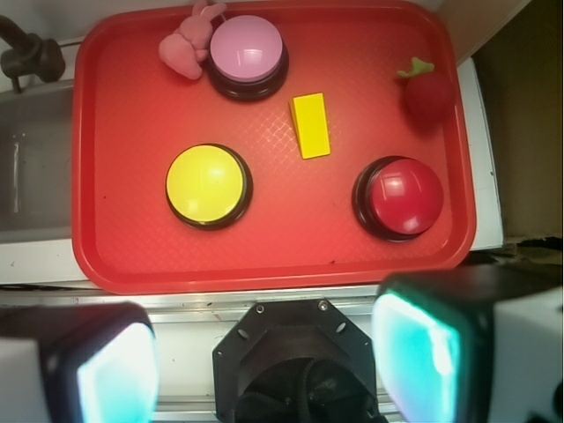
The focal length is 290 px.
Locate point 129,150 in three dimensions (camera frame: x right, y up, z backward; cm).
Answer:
(-15.0, 7.1, -31.2)

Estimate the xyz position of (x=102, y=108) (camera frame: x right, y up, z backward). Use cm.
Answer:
(-18.6, 12.0, -31.6)

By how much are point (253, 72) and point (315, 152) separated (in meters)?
0.101

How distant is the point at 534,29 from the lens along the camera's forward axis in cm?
22.4

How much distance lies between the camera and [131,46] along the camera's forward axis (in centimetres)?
31.9

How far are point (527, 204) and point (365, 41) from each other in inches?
9.51

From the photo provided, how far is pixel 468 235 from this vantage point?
0.941ft

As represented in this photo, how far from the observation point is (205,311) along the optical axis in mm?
300

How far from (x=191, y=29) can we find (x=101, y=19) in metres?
0.120

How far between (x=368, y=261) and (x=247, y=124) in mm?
192

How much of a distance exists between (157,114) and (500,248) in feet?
1.322

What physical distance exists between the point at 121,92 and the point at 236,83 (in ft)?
0.443

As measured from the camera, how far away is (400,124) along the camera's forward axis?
0.999ft

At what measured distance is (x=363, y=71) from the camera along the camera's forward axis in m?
0.311

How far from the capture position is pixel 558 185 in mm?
237

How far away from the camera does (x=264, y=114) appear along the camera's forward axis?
1.018 feet

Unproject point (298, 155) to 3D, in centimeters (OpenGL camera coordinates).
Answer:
(3.2, 6.3, -30.6)

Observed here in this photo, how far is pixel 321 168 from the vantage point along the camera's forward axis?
305mm
